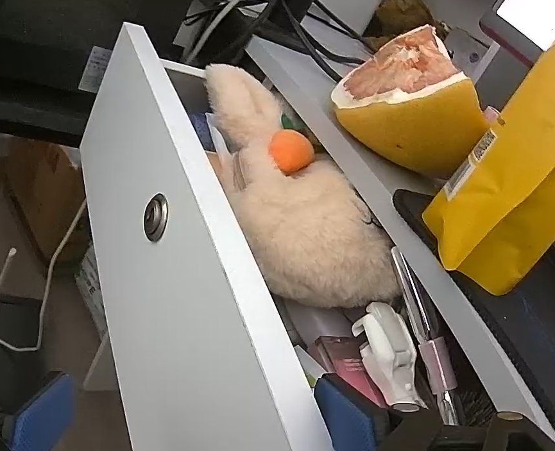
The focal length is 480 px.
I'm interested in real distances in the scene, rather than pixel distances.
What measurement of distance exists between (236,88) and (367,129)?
3.78 inches

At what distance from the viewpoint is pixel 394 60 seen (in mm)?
278

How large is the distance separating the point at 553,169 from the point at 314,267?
0.404ft

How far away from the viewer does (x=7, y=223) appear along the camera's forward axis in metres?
0.996

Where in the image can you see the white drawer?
(190, 292)

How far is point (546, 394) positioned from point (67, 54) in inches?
15.26

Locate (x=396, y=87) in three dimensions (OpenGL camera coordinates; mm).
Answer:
(64, 73, -241)

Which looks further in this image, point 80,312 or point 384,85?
point 80,312

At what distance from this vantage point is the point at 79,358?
0.847 meters

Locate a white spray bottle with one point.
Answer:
(386, 351)

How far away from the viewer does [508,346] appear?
19.4 centimetres

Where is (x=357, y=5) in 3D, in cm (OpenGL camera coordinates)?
(14.2, 36.2, -72.8)

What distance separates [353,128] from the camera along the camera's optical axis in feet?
0.884

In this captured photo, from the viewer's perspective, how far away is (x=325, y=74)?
0.383m

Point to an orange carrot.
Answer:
[290, 150]

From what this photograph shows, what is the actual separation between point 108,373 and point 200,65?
625mm

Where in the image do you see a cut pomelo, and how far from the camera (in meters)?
(409, 106), 0.231 meters

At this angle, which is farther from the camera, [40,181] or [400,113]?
[40,181]

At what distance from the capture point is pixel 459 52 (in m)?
0.691

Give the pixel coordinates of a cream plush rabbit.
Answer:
(299, 222)

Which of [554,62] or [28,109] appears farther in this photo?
[28,109]

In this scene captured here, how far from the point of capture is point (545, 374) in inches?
7.52
